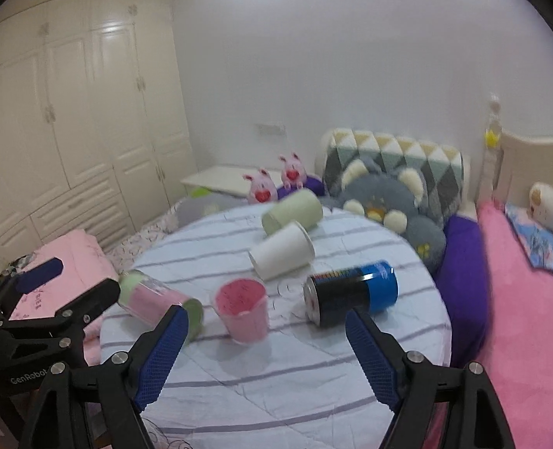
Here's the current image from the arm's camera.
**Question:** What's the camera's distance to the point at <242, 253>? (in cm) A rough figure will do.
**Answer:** Approximately 43 centimetres.

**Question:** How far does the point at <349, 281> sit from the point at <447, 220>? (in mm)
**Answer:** Approximately 799 millimetres.

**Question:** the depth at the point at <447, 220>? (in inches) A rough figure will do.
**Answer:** Approximately 31 inches.

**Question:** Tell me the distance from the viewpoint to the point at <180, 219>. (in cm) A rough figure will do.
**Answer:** Approximately 137 centimetres.

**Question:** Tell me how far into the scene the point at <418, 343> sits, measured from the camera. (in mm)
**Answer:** Approximately 233 millimetres.

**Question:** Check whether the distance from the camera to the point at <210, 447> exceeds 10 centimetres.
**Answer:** Yes.

